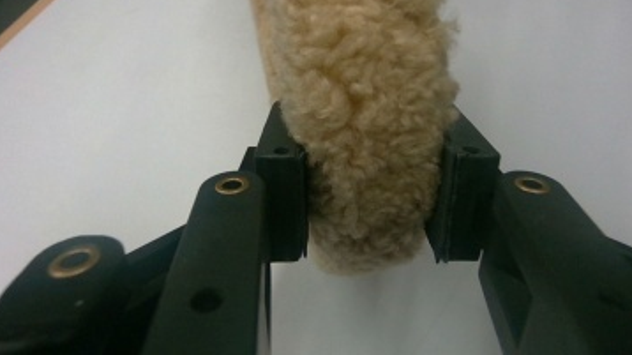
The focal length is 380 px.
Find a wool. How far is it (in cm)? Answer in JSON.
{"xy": [362, 64], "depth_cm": 8.2}
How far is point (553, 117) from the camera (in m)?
0.16
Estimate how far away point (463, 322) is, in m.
0.13
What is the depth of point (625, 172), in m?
0.14
